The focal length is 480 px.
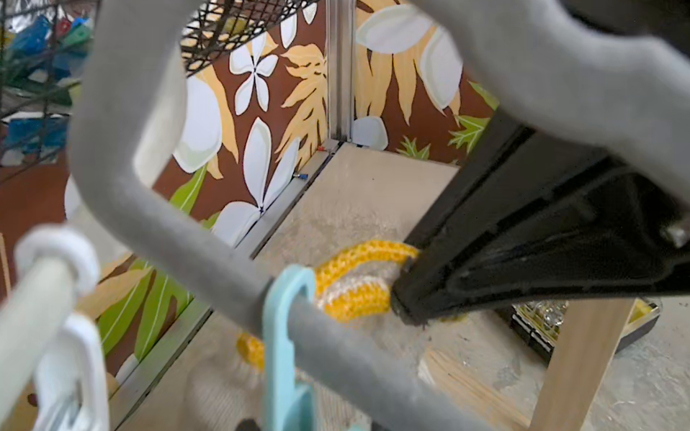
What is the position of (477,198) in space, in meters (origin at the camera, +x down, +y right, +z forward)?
(-0.004, 0.033, 0.123)

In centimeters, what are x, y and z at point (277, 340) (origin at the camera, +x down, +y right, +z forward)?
(1.8, -1.1, 7.9)

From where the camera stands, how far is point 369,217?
0.568m

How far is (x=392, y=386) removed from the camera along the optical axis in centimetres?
8.2

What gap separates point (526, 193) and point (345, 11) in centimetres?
60.3

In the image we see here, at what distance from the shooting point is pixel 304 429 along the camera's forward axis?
0.268ft

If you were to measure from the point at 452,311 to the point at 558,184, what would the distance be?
45mm

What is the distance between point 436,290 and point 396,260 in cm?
1.3

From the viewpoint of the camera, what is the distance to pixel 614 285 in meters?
0.133

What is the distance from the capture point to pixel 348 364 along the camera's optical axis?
3.20 inches

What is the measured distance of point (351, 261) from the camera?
13.1cm

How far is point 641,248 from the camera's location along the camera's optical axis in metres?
0.128

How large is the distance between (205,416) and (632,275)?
333mm

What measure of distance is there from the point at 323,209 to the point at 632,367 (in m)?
0.331

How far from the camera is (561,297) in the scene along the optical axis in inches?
5.33

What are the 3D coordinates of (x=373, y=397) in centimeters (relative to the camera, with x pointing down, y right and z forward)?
(2.8, 0.4, 8.2)

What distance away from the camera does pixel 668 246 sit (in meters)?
0.123
